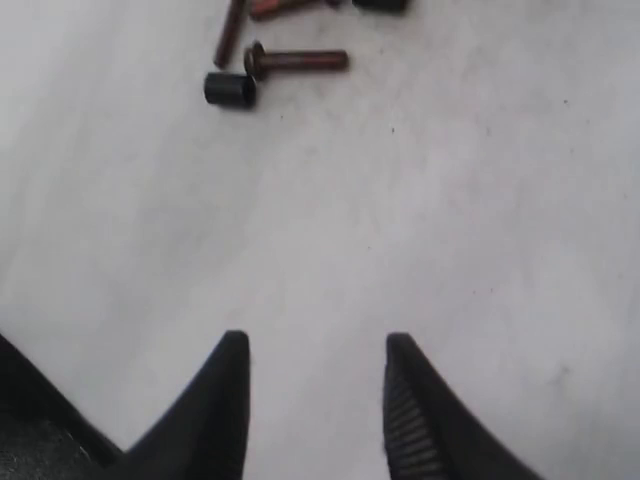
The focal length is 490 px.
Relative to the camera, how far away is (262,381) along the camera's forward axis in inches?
10.27

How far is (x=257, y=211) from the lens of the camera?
269 millimetres

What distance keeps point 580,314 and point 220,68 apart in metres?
0.22

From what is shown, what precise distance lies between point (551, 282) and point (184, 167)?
0.667 feet

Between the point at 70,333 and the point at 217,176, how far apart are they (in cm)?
14.2

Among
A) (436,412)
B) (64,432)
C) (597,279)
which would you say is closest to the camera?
(436,412)

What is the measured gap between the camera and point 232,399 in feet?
0.32

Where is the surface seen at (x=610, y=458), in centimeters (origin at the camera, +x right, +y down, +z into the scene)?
(11.3, 9.6, 19.9)

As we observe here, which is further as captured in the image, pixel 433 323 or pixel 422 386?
pixel 433 323

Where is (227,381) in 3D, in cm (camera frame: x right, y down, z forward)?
(-1.9, 3.2, 9.6)

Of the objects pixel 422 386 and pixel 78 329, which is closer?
pixel 422 386

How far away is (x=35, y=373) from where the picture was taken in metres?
0.32

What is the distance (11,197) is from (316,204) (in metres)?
0.23

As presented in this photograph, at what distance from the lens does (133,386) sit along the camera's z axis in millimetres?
293

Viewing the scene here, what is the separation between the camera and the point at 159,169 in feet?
0.97

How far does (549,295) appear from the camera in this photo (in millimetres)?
213

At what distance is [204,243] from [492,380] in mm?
166

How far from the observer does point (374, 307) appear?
0.791 ft

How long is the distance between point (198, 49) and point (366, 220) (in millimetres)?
148

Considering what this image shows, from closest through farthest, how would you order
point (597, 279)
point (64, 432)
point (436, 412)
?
point (436, 412) → point (597, 279) → point (64, 432)

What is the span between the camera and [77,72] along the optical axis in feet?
1.09

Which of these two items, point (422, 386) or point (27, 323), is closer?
point (422, 386)

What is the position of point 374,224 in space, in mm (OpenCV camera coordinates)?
(23, 3, 244)
